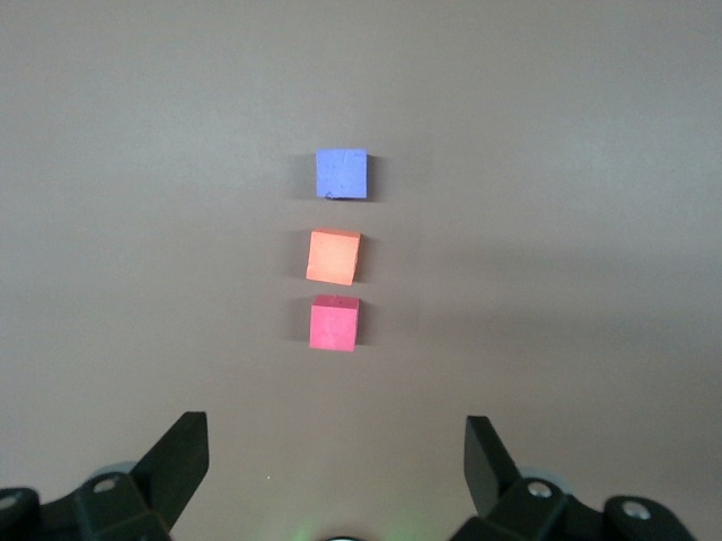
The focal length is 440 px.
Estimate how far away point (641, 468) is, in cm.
66.3
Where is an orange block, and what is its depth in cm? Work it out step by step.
Pixel: (334, 247)
Edge pixels: (329, 282), (336, 230)
Apparent size = √((336 − 329)² + (282 − 230)²) = 52 px
Real size ≈ 6.9 cm
Depth = focal length × real size ÷ apparent size = 440 × 6.9 ÷ 52 = 58.4 cm
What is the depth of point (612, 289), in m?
0.61
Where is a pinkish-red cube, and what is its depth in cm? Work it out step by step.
Pixel: (334, 315)
Edge pixels: (331, 348), (336, 296)
Apparent size = √((336 − 331)² + (348 − 296)²) = 52 px
Real size ≈ 7.3 cm
Depth = focal length × real size ÷ apparent size = 440 × 7.3 ÷ 52 = 61.8 cm
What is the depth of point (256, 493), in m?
0.70
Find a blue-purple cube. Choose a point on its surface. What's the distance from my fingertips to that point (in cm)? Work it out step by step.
Where the fingertips would meet: at (337, 440), depth ≈ 16.4 cm
Blue-purple cube: at (340, 166), depth ≈ 54.1 cm
Ahead = object depth − fingertip depth = 54.1 − 16.4 = 37.7 cm
Right of the fingertips ≈ -2.0 cm
Down from the fingertips ≈ -19.7 cm
Total distance = √(ahead² + right² + down²) = √(37.7² + (-2.0)² + (-19.7)²) = 42.6 cm
